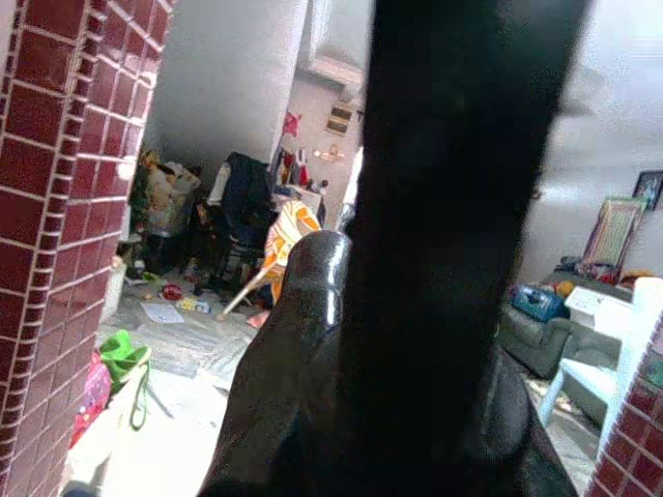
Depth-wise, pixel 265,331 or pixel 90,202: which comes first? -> pixel 265,331
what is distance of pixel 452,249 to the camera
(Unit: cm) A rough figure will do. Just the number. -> 6
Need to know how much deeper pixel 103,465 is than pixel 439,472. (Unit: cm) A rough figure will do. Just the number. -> 105
